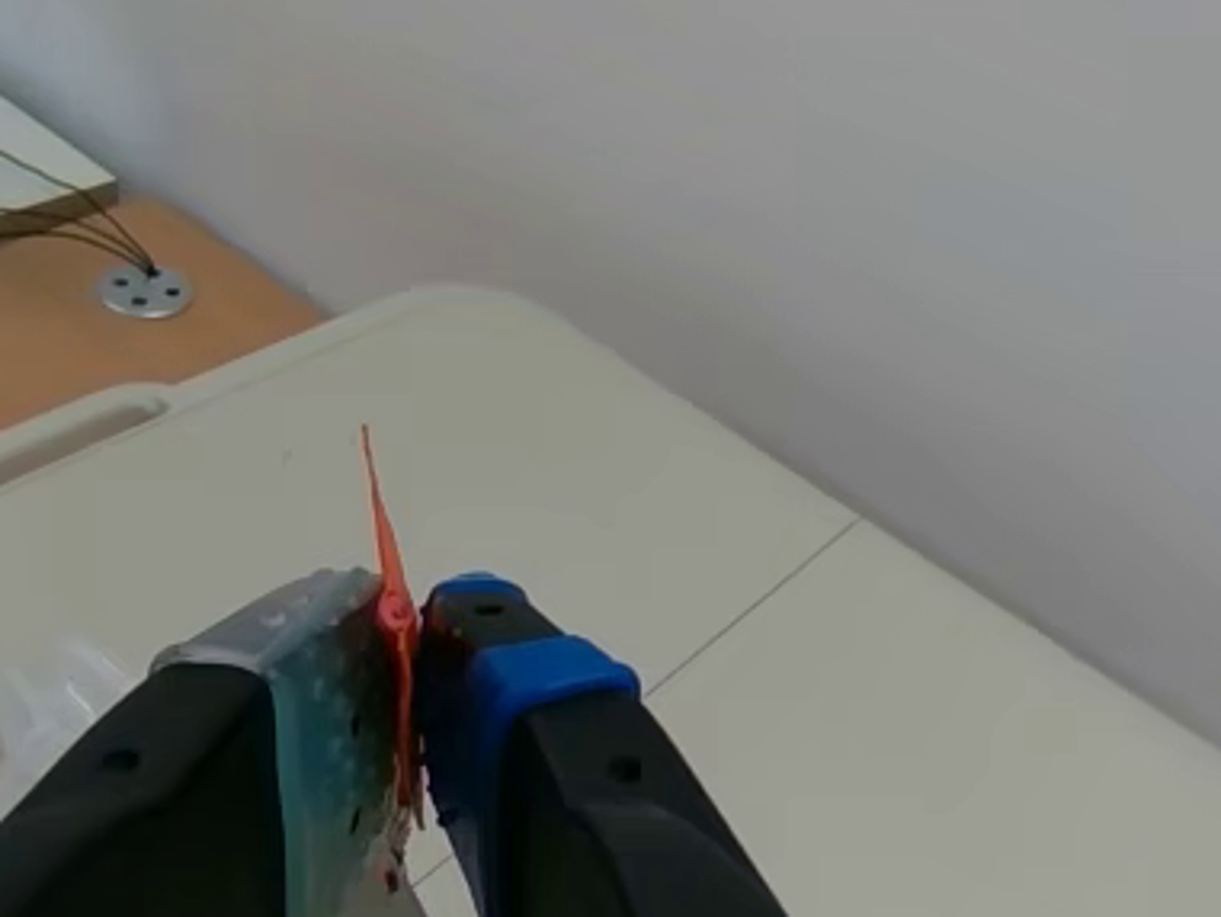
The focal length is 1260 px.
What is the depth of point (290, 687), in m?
0.11
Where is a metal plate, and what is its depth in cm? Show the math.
Pixel: (132, 293)
Edges: (97, 285), (186, 299)
Size in the image = sqrt((186 - 97)**2 + (299 - 285)**2) = 90 px
Actual size ~ 7.1 cm
Distance from the camera = focal length * actual size / size in the image = 1260 * 7.1 / 90 = 99.4 cm
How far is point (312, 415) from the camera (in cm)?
59.9
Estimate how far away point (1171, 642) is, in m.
0.69
